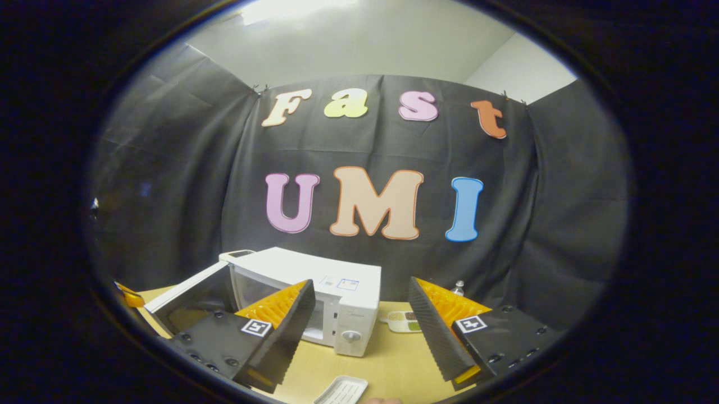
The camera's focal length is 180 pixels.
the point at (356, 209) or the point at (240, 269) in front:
point at (240, 269)
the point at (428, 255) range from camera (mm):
691
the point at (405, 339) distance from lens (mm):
407
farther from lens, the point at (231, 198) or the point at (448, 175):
point at (231, 198)
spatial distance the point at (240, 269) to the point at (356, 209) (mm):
502
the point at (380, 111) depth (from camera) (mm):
741
